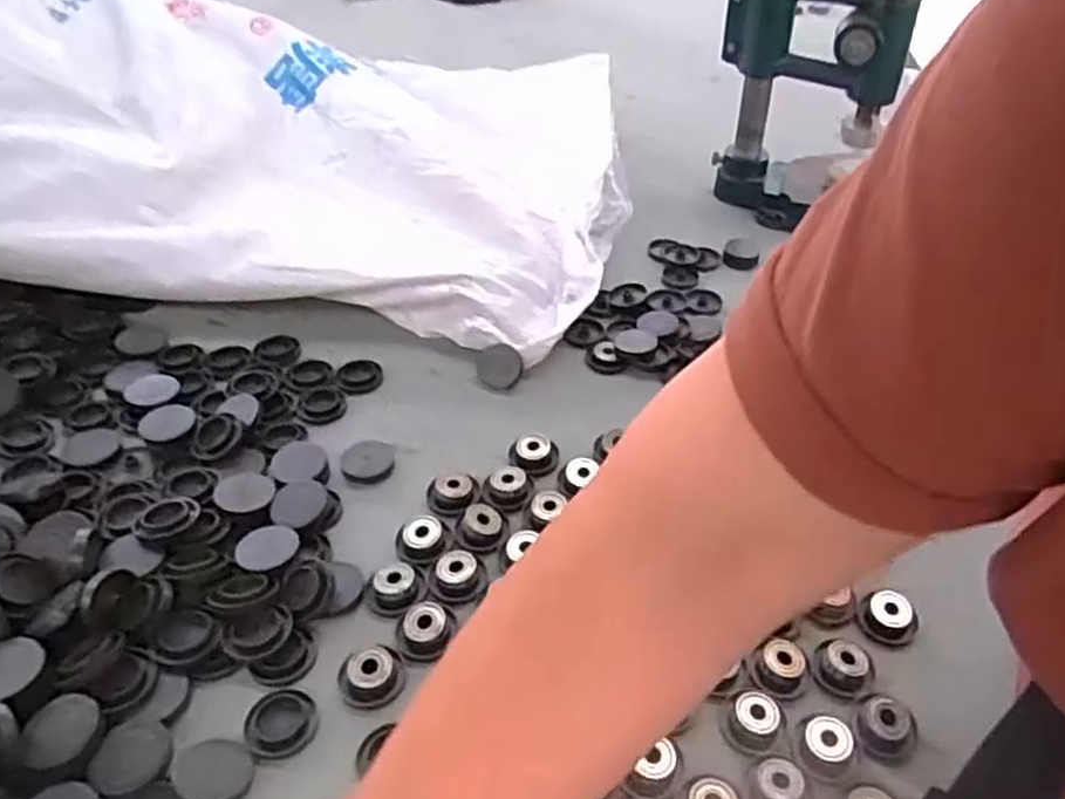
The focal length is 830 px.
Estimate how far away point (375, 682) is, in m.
0.406
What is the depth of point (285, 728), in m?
0.392
